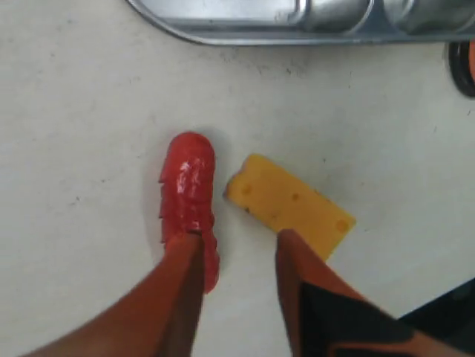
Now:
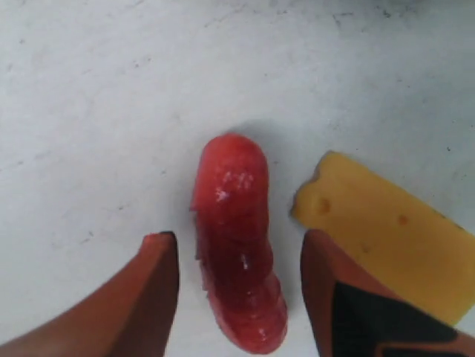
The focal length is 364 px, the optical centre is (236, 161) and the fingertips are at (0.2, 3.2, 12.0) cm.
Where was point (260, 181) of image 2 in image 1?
[210, 165]
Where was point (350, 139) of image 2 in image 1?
[266, 146]
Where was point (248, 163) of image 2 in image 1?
[203, 152]
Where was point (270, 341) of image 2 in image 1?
[208, 281]
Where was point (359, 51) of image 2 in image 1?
[273, 92]
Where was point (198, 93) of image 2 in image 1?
[169, 104]
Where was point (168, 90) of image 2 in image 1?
[148, 100]
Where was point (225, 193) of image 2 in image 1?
[187, 170]
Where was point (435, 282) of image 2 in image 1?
[315, 232]
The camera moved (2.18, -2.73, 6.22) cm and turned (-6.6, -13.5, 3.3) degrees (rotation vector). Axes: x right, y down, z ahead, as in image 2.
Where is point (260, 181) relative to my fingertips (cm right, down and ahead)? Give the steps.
Same point in image 1: (210, 165)
Lens distortion: small
With the camera's turn undone = (210, 165) rotated by (6.6, 13.5, -3.3) degrees = (296, 122)
Shift in y = 122 - 181 = -59 px
Pixels from centre = 122 - 161 = -39 px
Depth = (focal length * move down - pixels from centre * move ahead) / shift = (364 * (-2.73) - (-39) * 6.22) / (-59) = (-993.72 - (-242.58)) / (-59) = -751.14 / (-59) = 12.7 cm
Right of the camera = (x - centre x) * depth / focal length = (260 - 236) * 12.7 / 364 = 0.8 cm
Down from the camera = (y - centre y) * depth / focal length = (181 - 161) * 12.7 / 364 = 0.7 cm
From the fingertips = (right, down, depth) - fingertips = (0.8, 0.7, 12.7) - (0.2, 3.2, 12.0) = (0.6, -2.5, 0.7) cm
Would the fingertips close on that exact spot? no
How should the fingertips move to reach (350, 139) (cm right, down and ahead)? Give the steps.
Same point in image 1: (266, 146)
Lens distortion: small
With the camera's turn undone = (266, 146) rotated by (6.6, 13.5, -3.3) degrees = (354, 97)
Shift in y = 97 - 139 = -42 px
Pixels from centre = 97 - 161 = -64 px
Depth = (focal length * move down - pixels from centre * move ahead) / shift = (364 * (-2.73) - (-64) * 6.22) / (-42) = (-993.72 - (-398.08)) / (-42) = -595.64 / (-42) = 14.2 cm
Right of the camera = (x - centre x) * depth / focal length = (350 - 236) * 14.2 / 364 = 4.4 cm
Down from the camera = (y - centre y) * depth / focal length = (139 - 161) * 14.2 / 364 = -0.9 cm
From the fingertips = (right, down, depth) - fingertips = (4.4, -0.9, 14.2) - (0.2, 3.2, 12.0) = (4.2, -4.1, 2.2) cm
Would the fingertips close on that exact spot? no
